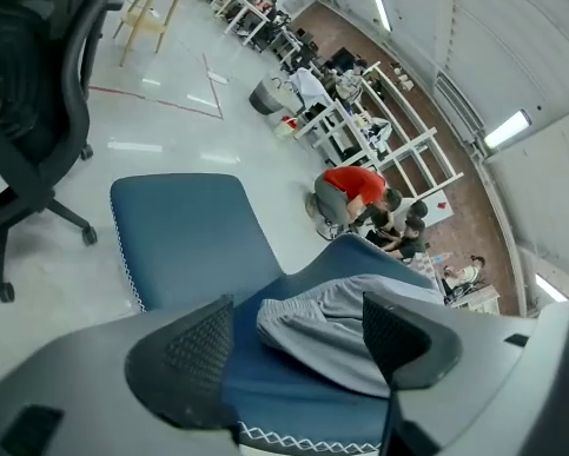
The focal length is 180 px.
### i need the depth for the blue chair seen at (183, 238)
about 41.7 cm

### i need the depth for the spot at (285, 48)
about 438.5 cm

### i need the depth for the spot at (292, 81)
about 229.8 cm

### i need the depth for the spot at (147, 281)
about 33.0 cm

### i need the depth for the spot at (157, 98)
about 96.7 cm

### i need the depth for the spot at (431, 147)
about 278.3 cm

